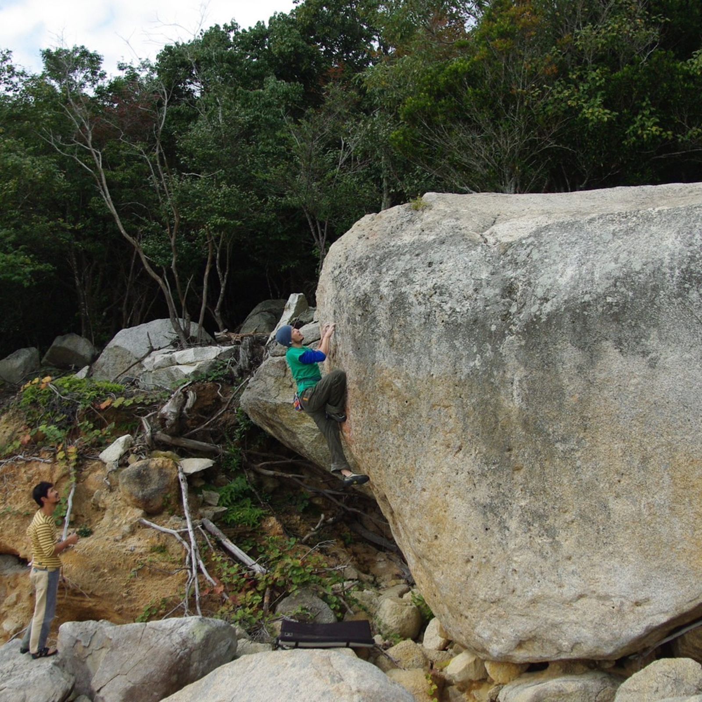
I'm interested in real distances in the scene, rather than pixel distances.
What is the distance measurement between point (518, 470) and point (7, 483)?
6.99 m

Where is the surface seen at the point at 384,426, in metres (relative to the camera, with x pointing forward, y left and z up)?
(6.53, -0.32, -0.71)

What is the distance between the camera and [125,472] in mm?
8648

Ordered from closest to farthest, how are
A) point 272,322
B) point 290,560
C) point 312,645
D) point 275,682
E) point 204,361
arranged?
point 275,682 → point 312,645 → point 290,560 → point 204,361 → point 272,322

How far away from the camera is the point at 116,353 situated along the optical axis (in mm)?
13094

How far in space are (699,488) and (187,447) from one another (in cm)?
653

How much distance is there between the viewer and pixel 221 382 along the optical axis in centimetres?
1034

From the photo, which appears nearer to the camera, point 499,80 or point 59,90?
point 499,80

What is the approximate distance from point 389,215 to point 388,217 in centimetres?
4

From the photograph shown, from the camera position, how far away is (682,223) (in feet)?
17.9

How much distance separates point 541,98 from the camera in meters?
11.2

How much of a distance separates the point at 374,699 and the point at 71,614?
4.43 meters

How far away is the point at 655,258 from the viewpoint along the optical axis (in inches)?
215

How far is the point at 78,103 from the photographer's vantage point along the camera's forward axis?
15234 millimetres

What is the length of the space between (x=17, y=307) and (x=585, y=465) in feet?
47.1

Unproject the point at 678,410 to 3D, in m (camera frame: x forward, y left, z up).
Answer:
(5.21, -2.47, -0.45)

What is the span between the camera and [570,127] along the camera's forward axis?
36.6 ft

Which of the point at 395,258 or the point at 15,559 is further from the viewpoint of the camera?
the point at 15,559

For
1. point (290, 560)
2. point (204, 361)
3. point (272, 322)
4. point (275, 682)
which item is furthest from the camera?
point (272, 322)

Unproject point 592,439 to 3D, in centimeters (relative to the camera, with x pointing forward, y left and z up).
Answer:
(551, -193, -70)

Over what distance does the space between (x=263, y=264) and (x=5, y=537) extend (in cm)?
950

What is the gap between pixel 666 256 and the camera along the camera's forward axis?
541 centimetres

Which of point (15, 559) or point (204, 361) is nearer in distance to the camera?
point (15, 559)
